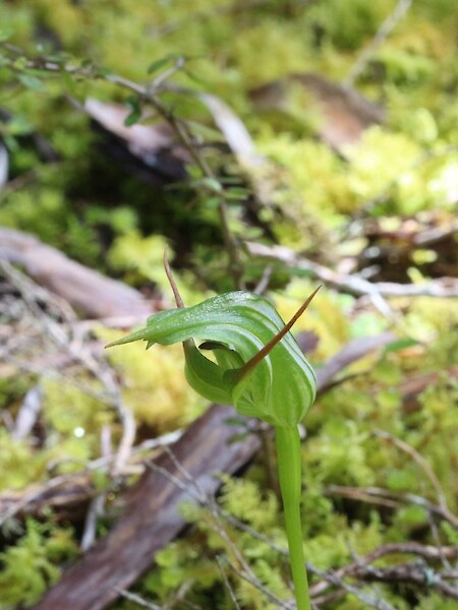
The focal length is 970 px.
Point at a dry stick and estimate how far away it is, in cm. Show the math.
Location: (419, 463)
Opposite edges: (384, 430), (452, 515)
Size in the image = sqrt((452 - 384)^2 + (515 - 430)^2) = 109 px
Real size ≈ 2.5 cm
Distance from the camera = focal length * real size / size in the image = 970 * 2.5 / 109 = 22.2 cm
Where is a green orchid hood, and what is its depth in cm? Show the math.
Location: (233, 350)
Opposite edges: (162, 311), (312, 401)
Size in the image = sqrt((312 - 162)^2 + (401 - 311)^2) = 175 px
Real size ≈ 2.5 cm
Distance from the camera = focal length * real size / size in the image = 970 * 2.5 / 175 = 13.9 cm
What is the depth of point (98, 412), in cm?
28.1
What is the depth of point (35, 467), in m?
0.258
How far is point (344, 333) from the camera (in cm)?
30.2
